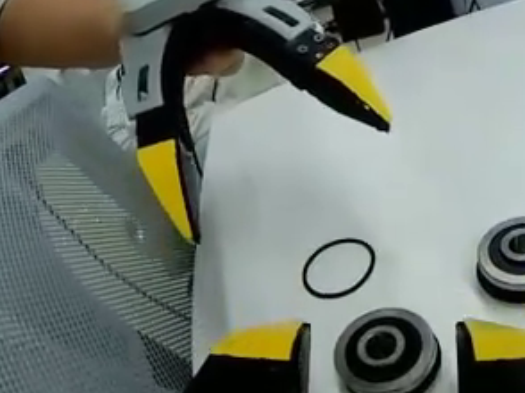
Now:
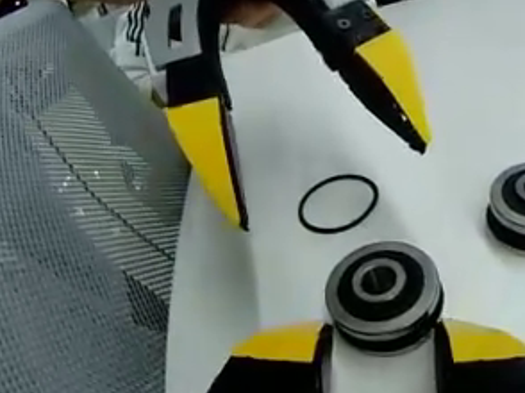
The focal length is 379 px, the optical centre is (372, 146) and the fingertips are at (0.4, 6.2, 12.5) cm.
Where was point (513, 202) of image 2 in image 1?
[499, 261]
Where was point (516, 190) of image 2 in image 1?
[502, 249]
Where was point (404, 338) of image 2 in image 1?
out of view
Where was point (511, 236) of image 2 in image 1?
[500, 292]
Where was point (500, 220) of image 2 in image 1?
[489, 278]
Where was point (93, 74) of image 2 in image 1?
[91, 148]
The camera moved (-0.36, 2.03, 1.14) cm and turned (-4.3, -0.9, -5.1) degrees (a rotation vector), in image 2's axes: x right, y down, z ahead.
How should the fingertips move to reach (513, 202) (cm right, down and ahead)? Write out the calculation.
In image 1: (499, 261)
Lens distortion: too large to triangulate
Depth by eye: about 14.6 cm
Right of the camera: about 5.8 cm
Down from the camera: about 2.3 cm
Offset = (right, down, depth) - fingertips = (5.8, 2.3, 14.6) - (0.4, 6.2, 12.5) = (5.4, -3.9, 2.1) cm
Between the fingers? no
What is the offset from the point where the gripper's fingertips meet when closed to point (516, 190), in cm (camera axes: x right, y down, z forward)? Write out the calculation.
In image 1: (502, 249)
Lens distortion: too large to triangulate
Depth by eye: about 14.8 cm
Right of the camera: about 6.0 cm
Down from the camera: about 1.8 cm
Offset = (right, down, depth) - fingertips = (6.0, 1.8, 14.8) - (0.4, 6.2, 12.5) = (5.6, -4.4, 2.3) cm
Between the fingers? no
